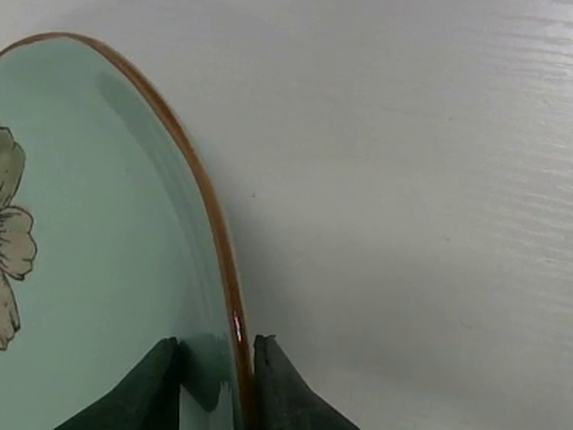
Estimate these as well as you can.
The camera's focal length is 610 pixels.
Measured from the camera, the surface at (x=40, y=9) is 21.5 centimeters away.
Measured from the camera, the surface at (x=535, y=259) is 16.5 centimeters away.
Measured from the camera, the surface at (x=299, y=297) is 18.5 centimeters away.
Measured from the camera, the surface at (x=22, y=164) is 18.9 centimeters away.
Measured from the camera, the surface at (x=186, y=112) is 19.7 centimeters away.
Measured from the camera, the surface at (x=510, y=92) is 16.8 centimeters away.
